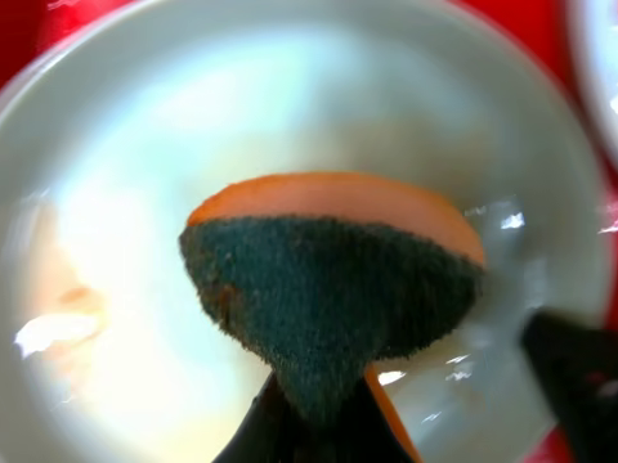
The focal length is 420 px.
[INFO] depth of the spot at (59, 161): 11 centimeters
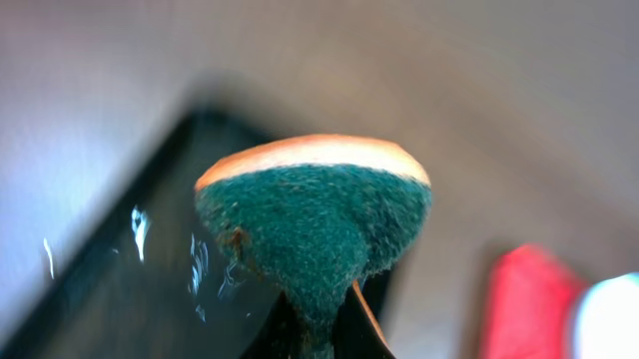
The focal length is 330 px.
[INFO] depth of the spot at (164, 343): 20 centimeters
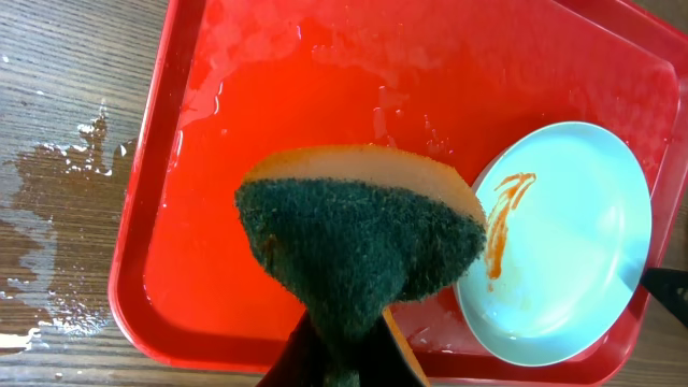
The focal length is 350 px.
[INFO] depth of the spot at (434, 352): 26 centimeters
